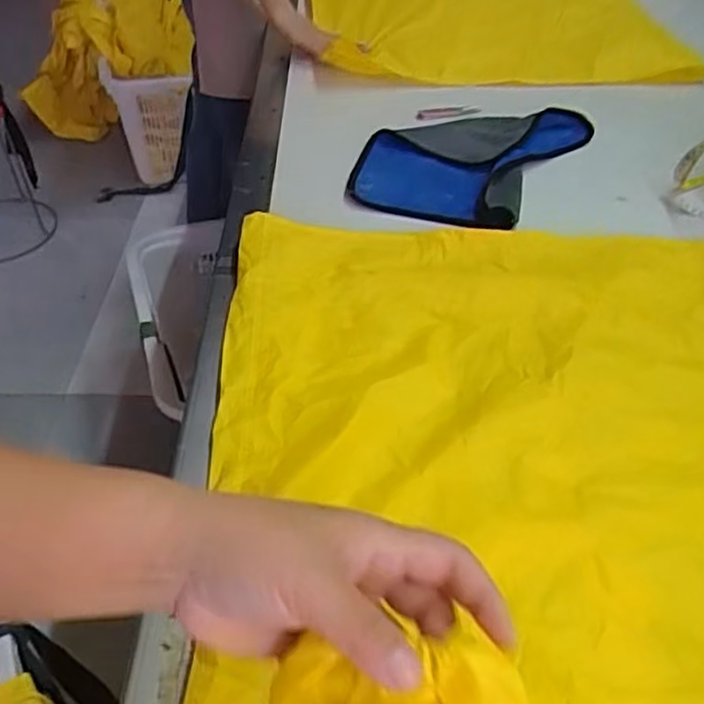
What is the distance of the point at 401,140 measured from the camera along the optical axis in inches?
41.08

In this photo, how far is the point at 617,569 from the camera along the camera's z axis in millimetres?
504

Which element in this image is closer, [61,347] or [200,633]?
[200,633]

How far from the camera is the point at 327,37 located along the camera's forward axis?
1.293 m

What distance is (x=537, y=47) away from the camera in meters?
1.362

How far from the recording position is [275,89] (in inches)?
57.30

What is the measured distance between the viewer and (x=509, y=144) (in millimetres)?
1029

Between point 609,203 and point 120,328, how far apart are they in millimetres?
1562

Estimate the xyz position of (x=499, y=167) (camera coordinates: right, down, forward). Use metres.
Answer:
(0.211, -0.264, 0.982)

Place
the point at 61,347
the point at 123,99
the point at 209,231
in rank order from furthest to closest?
the point at 123,99 > the point at 61,347 > the point at 209,231

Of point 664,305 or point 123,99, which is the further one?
point 123,99

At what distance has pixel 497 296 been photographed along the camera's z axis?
75.7 centimetres

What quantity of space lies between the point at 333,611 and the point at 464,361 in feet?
1.456

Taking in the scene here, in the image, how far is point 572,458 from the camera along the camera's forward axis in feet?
1.902

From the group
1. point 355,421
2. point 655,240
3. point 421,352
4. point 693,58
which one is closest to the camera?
point 355,421

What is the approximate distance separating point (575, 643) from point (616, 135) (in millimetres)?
867

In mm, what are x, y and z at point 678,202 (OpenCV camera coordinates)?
(447, -204, 939)

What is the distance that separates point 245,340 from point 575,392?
32.2 centimetres

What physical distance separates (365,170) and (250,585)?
0.788 m

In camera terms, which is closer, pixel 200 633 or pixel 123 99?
pixel 200 633

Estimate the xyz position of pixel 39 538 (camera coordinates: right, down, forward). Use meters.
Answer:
(-0.126, 0.075, 0.277)

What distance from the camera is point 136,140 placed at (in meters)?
2.549

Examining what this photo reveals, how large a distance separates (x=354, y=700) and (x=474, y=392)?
40.8 cm
